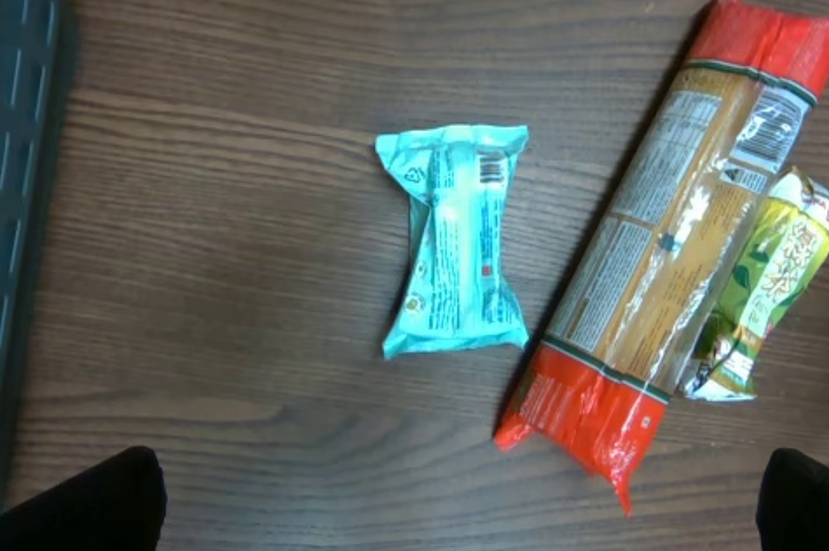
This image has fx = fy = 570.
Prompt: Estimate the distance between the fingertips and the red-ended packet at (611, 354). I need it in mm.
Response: The gap is 221 mm.

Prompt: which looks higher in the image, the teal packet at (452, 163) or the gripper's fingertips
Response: The teal packet at (452, 163) is higher in the image.

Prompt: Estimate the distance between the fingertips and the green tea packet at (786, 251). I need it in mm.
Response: The gap is 289 mm.

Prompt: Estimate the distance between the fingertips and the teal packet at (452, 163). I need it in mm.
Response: The gap is 228 mm.

